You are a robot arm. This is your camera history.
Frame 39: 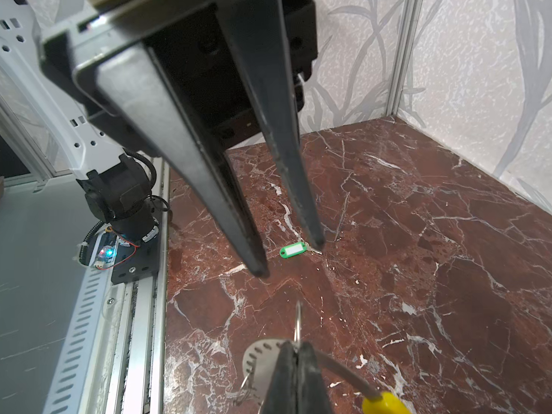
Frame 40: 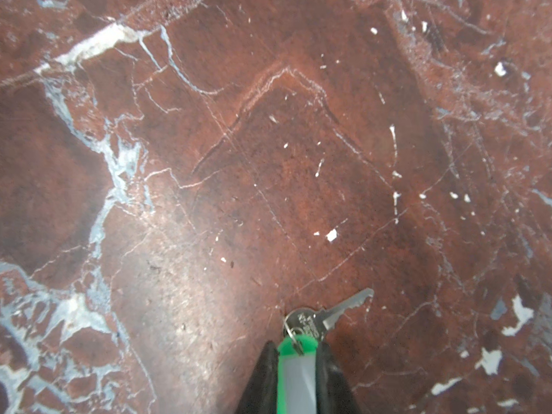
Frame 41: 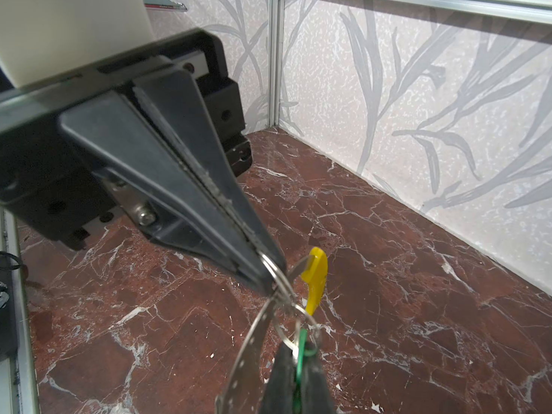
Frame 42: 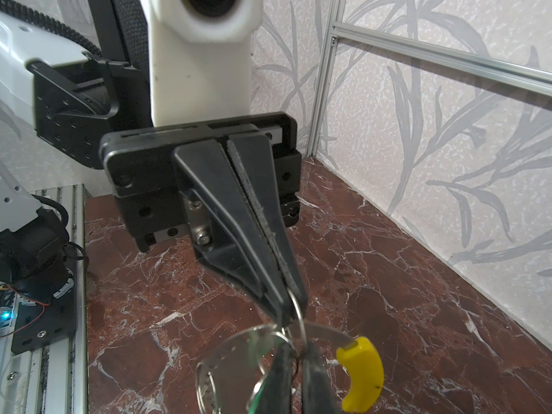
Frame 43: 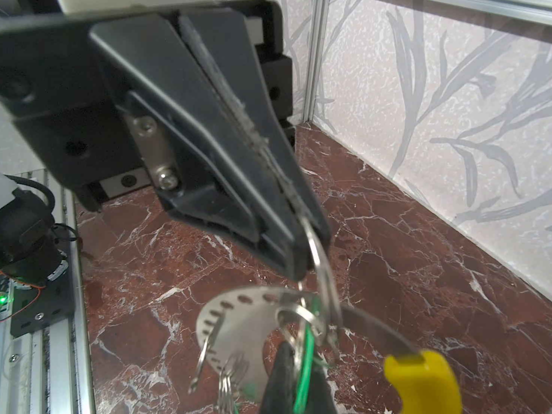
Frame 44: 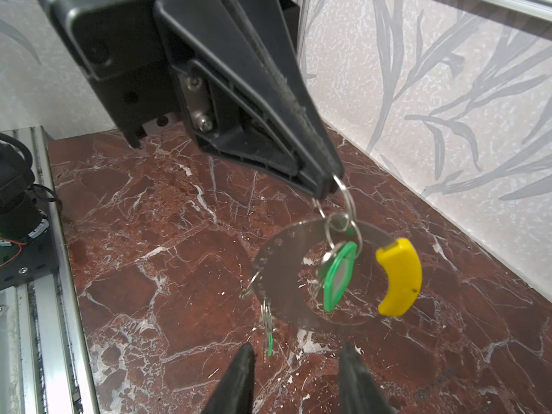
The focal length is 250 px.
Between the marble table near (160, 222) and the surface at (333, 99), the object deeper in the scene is the surface at (333, 99).
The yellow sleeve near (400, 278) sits 12cm from the camera.
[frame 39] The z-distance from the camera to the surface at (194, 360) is 34cm.
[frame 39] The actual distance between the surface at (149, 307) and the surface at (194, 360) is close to 11cm.
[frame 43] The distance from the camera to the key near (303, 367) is 8cm.
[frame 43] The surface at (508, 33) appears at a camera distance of 42cm.
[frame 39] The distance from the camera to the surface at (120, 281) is 43cm.
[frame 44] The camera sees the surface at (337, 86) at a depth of 79cm.
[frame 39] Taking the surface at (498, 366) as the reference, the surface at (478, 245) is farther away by 13cm.
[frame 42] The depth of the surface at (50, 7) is 52cm.
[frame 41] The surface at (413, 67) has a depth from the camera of 53cm.
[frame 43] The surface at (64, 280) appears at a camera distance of 44cm.
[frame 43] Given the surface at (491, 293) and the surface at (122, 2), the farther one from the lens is the surface at (491, 293).
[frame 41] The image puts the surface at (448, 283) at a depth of 45cm.
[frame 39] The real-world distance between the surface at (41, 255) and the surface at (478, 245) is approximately 78cm.
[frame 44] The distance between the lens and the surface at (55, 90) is 62cm.
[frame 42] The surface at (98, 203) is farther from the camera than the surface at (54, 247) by 25cm.
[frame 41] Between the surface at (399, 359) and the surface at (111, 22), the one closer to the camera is the surface at (111, 22).
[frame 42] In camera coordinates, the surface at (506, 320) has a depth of 48cm.
